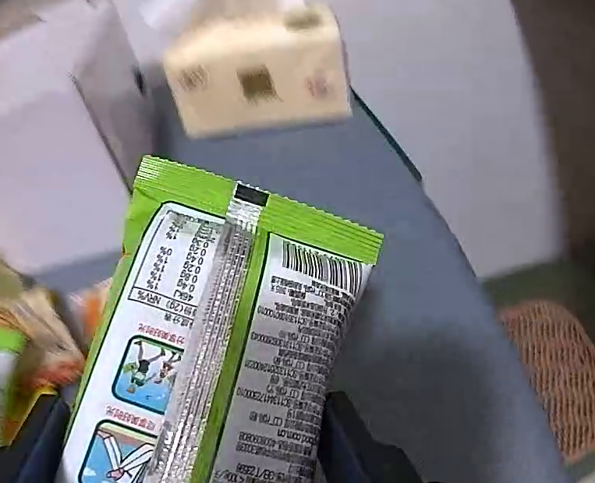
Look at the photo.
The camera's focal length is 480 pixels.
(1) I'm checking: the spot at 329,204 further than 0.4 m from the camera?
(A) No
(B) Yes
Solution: A
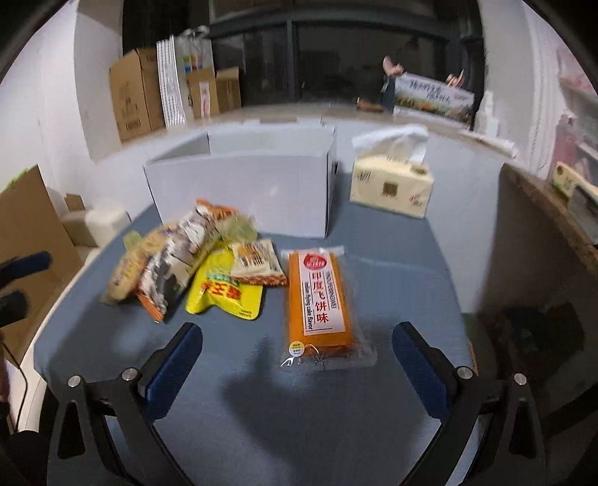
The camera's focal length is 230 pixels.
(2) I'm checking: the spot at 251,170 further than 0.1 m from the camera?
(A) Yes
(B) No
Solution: A
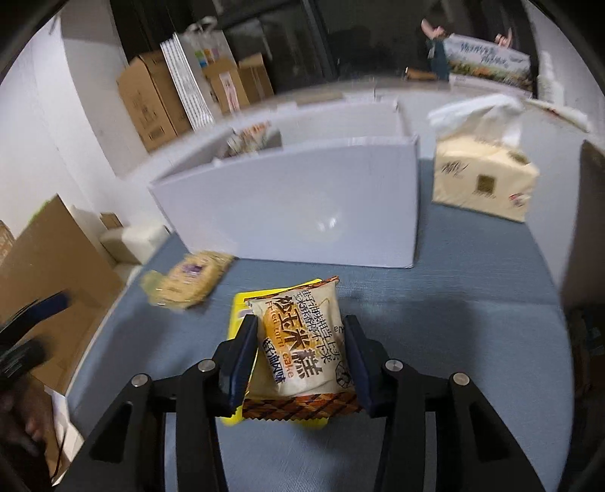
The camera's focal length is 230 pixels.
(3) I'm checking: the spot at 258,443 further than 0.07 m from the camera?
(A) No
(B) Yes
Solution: B
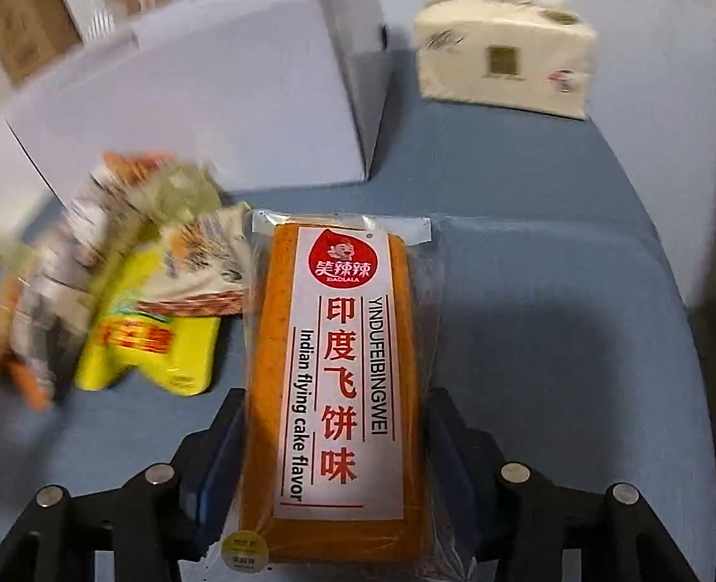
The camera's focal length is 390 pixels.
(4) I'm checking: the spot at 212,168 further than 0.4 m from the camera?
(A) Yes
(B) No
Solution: B
